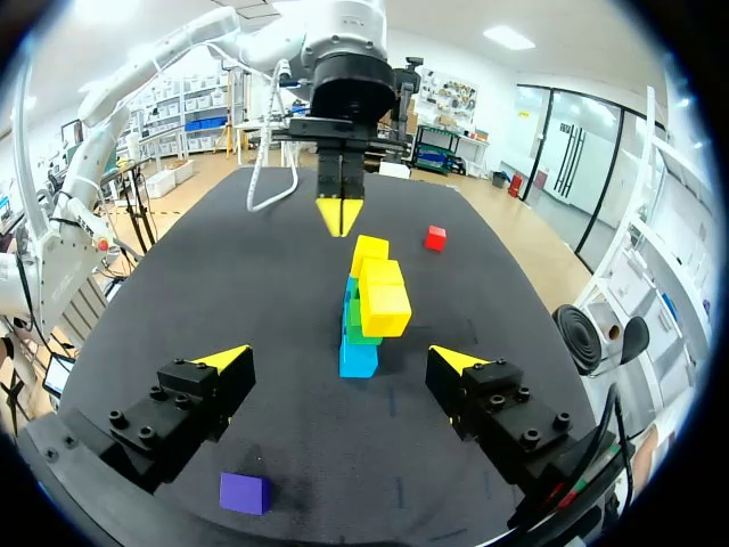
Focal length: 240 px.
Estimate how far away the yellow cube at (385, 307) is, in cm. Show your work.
Actual size ≈ 3.8 cm
Edge pixels: (385, 285), (385, 336)
Apparent size = 336 - 285 = 51 px
Distance from the camera = focal length * actual size / apparent size = 240 * 3.8 / 51 = 17.9 cm
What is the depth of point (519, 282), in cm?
34.6
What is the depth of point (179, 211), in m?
1.95
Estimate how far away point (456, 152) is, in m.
3.88
